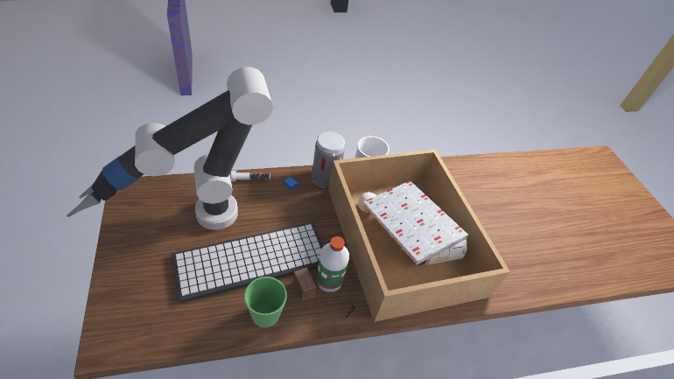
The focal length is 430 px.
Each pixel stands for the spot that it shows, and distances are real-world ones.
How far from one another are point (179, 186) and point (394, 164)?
595mm

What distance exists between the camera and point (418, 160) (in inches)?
48.47

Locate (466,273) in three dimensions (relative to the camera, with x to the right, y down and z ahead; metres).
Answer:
(0.324, 0.210, 1.108)

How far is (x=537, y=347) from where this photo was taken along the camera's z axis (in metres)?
1.895

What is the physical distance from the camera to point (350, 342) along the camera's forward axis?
70.80 inches

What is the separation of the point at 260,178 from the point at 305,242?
0.808 feet

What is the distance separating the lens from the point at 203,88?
278.4 centimetres

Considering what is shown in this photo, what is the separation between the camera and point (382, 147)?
49.66 inches

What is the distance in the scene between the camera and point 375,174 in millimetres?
1225

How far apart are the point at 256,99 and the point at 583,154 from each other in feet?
3.871

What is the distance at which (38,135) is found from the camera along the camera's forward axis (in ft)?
7.671

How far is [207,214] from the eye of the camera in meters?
1.087

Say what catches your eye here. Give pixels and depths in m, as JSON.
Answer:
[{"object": "jar", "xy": [326, 157], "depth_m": 1.147}, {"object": "bottle", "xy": [333, 265], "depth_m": 0.945}, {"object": "cup", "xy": [265, 300], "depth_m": 0.982}, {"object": "book", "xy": [415, 221], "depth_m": 1.072}]

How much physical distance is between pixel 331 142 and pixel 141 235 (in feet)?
1.752

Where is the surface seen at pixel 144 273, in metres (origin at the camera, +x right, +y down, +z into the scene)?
(-0.446, 0.195, 0.997)

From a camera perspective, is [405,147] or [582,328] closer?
[582,328]

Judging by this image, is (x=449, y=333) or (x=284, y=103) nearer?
(x=449, y=333)

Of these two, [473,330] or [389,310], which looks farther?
[473,330]
